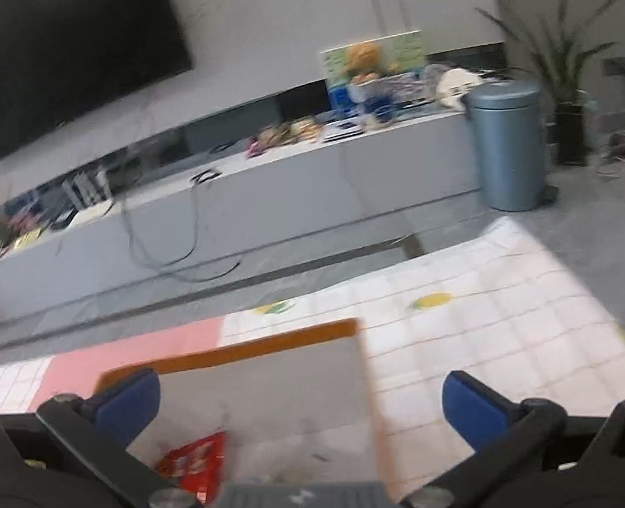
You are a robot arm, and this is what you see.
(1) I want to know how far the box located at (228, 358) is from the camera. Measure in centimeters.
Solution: 30.3
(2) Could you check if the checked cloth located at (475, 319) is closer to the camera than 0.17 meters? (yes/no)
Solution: no
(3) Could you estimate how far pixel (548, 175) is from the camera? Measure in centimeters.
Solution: 145.9
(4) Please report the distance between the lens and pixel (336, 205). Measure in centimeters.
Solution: 152.6
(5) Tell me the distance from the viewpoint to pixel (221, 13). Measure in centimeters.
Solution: 141.8
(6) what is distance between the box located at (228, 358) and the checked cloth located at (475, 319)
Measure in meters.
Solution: 0.247
